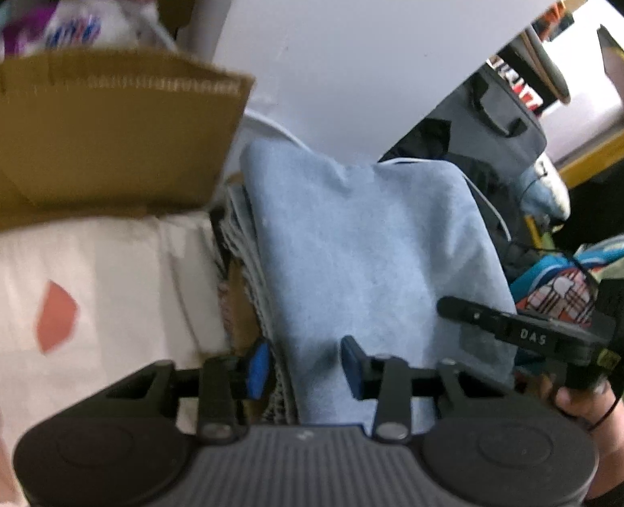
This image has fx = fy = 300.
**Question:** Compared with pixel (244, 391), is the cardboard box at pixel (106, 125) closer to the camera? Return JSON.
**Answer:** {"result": false}

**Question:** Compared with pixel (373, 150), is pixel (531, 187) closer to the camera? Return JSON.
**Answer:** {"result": false}

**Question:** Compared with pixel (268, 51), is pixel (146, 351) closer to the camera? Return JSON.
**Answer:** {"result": false}

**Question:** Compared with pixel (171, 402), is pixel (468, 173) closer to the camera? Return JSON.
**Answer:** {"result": false}

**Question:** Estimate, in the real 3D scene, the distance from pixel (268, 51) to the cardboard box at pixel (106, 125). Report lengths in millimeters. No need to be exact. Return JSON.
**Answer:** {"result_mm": 126}

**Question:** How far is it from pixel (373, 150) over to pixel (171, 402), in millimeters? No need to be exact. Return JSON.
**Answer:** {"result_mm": 349}

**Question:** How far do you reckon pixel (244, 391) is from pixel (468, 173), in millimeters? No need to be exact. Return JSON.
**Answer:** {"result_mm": 569}

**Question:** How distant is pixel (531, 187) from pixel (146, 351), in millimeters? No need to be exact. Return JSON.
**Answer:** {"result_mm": 791}

